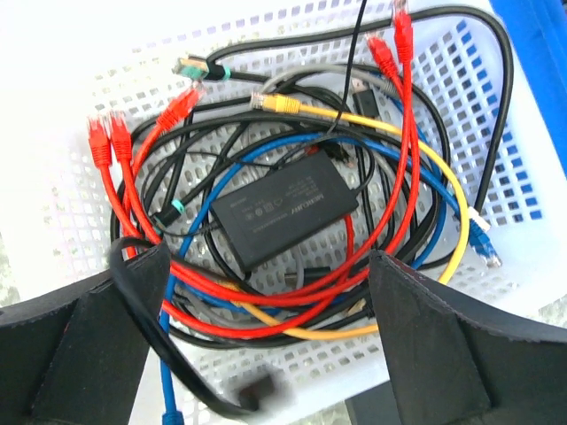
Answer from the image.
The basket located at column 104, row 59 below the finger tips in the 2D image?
no
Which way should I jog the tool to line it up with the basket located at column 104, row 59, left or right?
left
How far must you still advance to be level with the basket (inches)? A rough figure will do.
5 inches
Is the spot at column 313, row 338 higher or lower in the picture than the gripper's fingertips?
lower
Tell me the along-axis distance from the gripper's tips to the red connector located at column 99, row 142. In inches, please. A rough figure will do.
5 inches
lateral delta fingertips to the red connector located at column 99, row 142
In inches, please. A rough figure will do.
5 inches left
